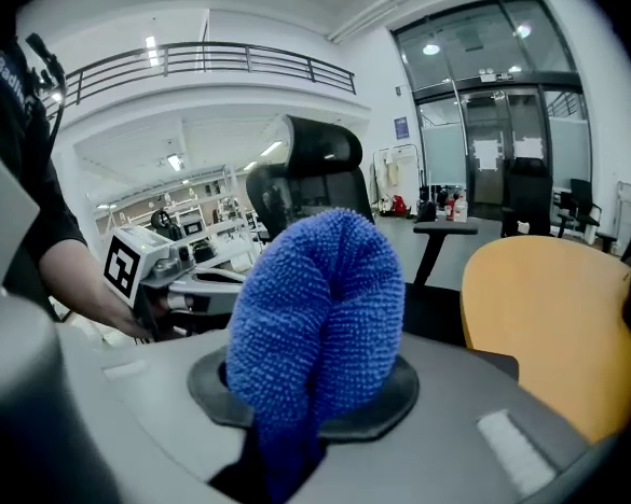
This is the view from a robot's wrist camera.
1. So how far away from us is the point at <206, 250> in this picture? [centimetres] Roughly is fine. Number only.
198
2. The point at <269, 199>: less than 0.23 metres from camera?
Nope.
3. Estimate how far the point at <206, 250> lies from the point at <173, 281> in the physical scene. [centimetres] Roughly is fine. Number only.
227
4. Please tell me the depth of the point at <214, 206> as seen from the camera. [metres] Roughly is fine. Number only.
5.99
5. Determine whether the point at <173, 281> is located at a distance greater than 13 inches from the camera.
Nope.
